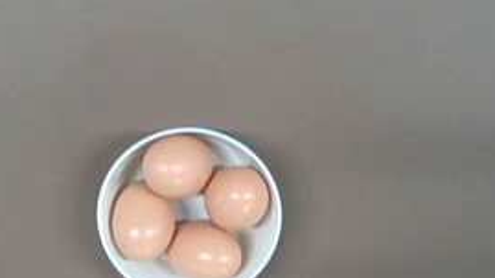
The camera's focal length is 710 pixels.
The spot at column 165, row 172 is 4.2 cm above the table.
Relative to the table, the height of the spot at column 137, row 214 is 3.9 cm.
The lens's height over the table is 48.3 cm.
